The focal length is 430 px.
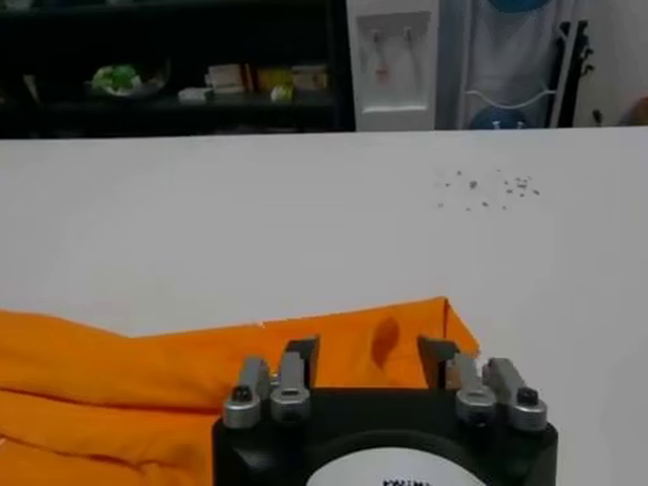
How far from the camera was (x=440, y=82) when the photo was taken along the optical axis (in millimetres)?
1757

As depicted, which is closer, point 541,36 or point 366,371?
point 366,371

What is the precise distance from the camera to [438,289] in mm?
375

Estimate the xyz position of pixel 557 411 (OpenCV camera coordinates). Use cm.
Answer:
(15.4, 11.1, 27.4)

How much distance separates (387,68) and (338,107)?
0.847ft

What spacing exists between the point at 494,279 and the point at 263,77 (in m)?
1.740

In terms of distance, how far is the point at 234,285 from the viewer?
414 millimetres

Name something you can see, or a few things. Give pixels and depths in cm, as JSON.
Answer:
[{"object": "orange cloth", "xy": [119, 375], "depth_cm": 33.7}]

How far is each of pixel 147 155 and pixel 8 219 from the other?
198 millimetres

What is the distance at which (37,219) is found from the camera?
0.560 m

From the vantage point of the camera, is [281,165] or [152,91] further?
[152,91]

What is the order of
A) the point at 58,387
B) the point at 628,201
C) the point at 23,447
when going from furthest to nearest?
the point at 628,201 → the point at 58,387 → the point at 23,447

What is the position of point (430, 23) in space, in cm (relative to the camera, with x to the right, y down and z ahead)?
(34.9, -71.4, 138.3)

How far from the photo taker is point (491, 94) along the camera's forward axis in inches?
71.21

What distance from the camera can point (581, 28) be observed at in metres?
1.523

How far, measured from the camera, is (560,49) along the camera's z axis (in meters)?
1.570

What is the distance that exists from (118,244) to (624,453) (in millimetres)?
492

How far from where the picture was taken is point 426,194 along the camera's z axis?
19.51 inches
